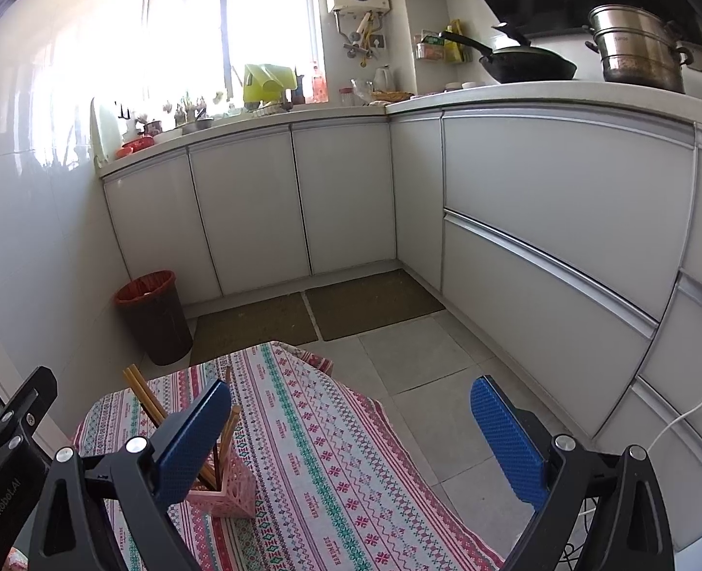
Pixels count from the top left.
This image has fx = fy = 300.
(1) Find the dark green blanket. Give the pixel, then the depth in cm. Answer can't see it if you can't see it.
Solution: can't see it
